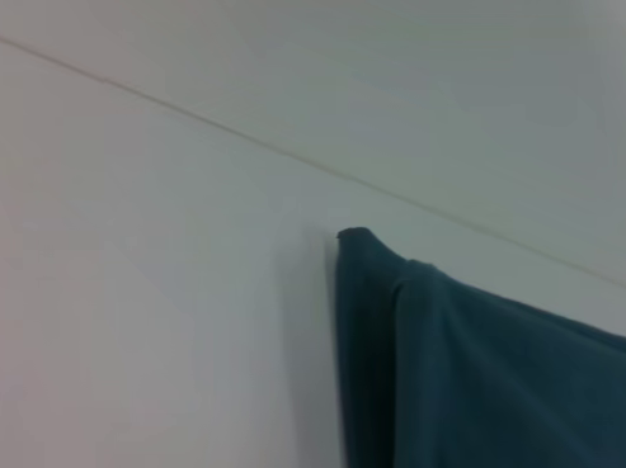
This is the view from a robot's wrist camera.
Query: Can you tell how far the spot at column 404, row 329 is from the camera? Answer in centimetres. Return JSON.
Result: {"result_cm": 29.2}
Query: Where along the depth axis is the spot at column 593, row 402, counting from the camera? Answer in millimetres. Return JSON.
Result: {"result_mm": 320}
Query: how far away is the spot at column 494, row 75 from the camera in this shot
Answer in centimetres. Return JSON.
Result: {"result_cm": 51.7}
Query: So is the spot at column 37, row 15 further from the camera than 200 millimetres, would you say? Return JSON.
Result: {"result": true}
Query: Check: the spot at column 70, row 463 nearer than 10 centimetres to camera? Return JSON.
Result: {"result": false}
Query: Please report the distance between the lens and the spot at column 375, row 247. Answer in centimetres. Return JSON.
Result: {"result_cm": 31.9}
